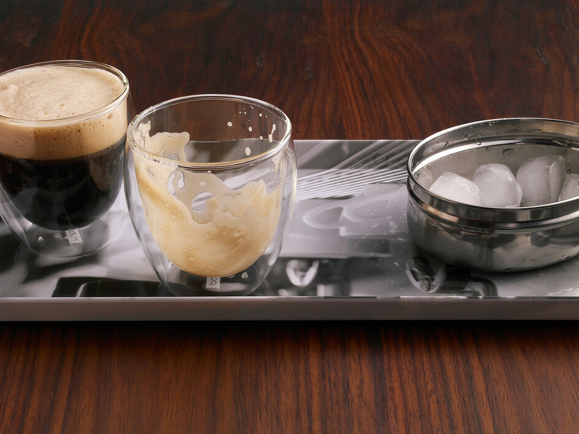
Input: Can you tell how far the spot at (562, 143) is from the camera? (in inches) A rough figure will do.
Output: 21
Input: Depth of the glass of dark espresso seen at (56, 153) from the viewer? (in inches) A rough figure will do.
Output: 20
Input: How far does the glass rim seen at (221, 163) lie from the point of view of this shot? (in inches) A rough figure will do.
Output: 18
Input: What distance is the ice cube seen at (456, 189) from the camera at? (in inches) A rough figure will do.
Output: 20
